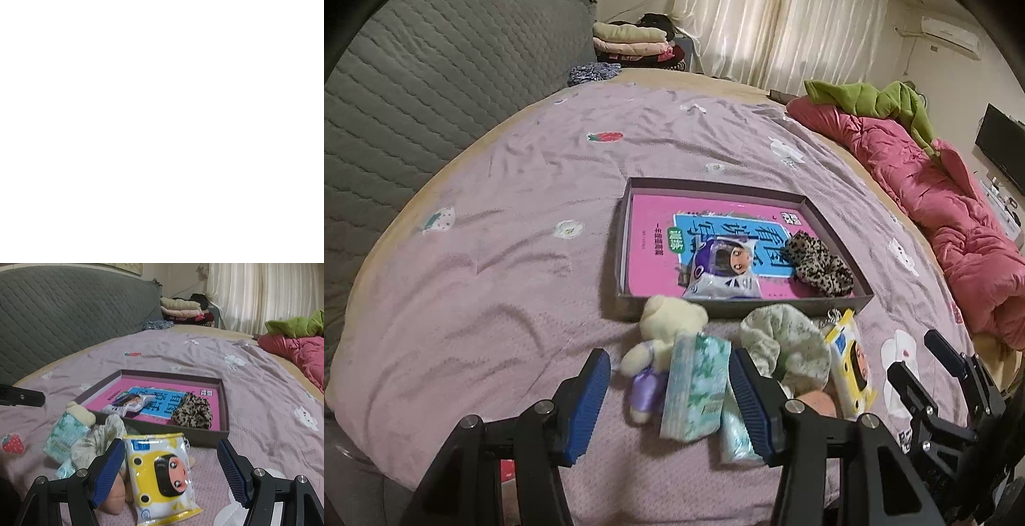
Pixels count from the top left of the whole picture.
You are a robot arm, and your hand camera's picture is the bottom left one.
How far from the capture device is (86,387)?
1.392ft

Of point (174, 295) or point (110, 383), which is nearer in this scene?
point (110, 383)

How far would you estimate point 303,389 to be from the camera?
0.401 meters

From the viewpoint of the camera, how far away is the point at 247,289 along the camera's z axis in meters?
1.956

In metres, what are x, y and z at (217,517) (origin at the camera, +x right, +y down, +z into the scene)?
(0.063, 0.145, 0.134)

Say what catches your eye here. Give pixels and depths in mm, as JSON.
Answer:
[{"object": "yellow-and-white cartoon-face wipes pack", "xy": [162, 479], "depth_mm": 158}]

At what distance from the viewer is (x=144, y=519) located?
0.129 meters

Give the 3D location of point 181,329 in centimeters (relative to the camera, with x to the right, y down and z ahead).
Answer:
(18.5, -62.7, 141.6)

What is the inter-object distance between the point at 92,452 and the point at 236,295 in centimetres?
296.0

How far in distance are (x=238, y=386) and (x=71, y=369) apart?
581mm

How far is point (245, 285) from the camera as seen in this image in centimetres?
193.5

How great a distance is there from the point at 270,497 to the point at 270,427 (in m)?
0.276

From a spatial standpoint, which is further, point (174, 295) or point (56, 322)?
point (174, 295)

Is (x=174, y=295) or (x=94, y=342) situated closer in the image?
(x=94, y=342)

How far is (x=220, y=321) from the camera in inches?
96.66

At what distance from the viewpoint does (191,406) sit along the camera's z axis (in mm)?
282

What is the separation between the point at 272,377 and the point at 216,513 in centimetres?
52.3

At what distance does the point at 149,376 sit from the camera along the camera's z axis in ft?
1.496
